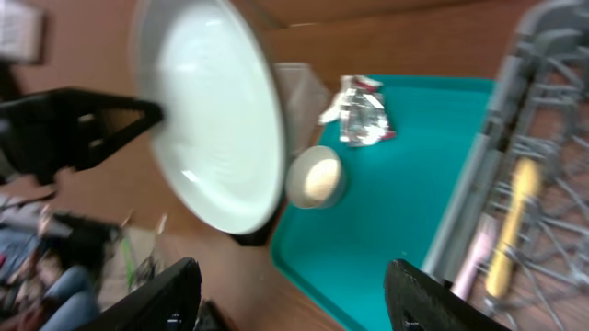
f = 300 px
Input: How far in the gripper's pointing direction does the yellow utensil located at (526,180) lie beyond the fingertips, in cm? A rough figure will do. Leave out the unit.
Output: 22
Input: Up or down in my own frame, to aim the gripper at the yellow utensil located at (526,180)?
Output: down
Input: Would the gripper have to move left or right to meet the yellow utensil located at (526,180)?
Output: right
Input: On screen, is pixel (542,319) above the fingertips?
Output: no
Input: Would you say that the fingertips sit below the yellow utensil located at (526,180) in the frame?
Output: yes
